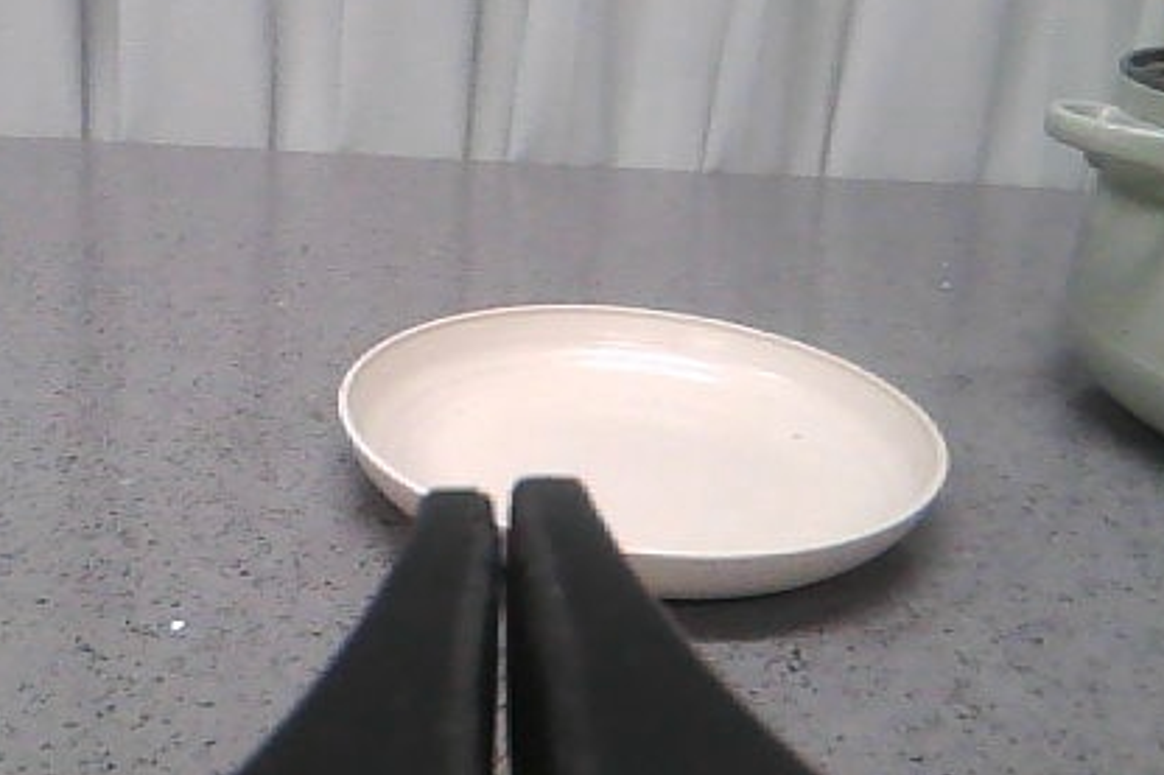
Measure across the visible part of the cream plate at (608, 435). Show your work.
Real size ≈ 19.3 cm
Edges: (353, 366), (919, 521)
Size in pixels = √((919 − 353)² + (521 − 366)²) = 587 px
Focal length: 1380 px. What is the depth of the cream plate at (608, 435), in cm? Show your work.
Distance from the camera = focal length × real size ÷ size in pixels = 1380 × 19.3 ÷ 587 = 45.4 cm
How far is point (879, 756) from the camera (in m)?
0.334
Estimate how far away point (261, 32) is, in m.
0.890
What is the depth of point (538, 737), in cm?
8.7
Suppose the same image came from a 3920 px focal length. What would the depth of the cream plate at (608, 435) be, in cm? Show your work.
Distance from the camera = focal length × real size ÷ size in pixels = 3920 × 19.3 ÷ 587 = 128.9 cm
